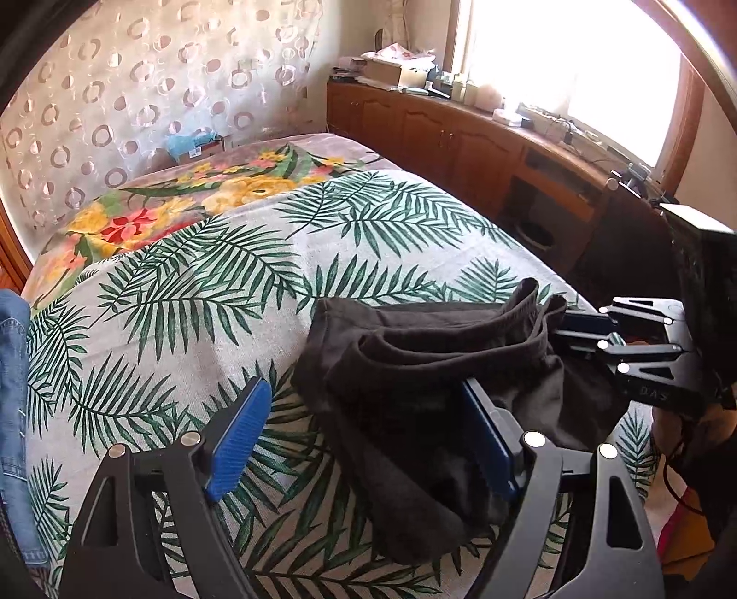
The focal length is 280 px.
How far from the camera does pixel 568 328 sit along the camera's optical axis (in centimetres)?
18.0

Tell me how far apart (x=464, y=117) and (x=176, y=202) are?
126.8 cm

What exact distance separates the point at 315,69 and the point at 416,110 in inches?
35.49

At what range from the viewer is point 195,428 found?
13.4cm

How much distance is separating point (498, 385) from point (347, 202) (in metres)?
0.241

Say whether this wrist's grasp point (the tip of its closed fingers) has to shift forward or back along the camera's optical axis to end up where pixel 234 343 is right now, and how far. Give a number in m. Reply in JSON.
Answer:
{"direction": "forward", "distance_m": 0.042}

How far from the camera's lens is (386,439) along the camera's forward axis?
0.121 m

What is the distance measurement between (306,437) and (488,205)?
1.360 metres

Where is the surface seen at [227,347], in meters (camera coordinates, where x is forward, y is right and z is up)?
(0.170, -0.087, -0.024)

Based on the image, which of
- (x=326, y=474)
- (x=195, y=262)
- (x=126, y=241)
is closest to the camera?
(x=326, y=474)

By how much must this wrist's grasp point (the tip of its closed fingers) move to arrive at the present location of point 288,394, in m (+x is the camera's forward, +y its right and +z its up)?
(0.025, -0.042, -0.013)

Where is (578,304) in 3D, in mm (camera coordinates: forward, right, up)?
(224, 216, 6)

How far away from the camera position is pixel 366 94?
139.7 centimetres

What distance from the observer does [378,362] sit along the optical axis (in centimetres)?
11.5

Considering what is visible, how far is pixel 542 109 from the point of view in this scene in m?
1.012

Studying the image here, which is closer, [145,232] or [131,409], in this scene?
[131,409]

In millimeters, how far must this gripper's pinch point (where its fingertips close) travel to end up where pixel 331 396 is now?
16

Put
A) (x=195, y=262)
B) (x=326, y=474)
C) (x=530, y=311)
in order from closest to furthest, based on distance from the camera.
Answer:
(x=326, y=474) → (x=530, y=311) → (x=195, y=262)

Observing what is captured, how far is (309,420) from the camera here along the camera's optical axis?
14.7 centimetres

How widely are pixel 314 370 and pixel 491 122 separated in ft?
4.346

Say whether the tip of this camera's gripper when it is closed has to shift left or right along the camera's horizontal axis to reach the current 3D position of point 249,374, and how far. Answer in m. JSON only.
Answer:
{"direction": "left", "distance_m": 0.067}

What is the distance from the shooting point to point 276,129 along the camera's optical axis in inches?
63.20

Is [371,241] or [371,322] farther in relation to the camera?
[371,241]

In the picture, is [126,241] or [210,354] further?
[126,241]

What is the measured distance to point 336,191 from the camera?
30.8 centimetres

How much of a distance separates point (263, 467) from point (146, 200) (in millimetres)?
1115

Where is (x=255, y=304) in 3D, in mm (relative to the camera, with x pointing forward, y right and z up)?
(195, -76, 4)
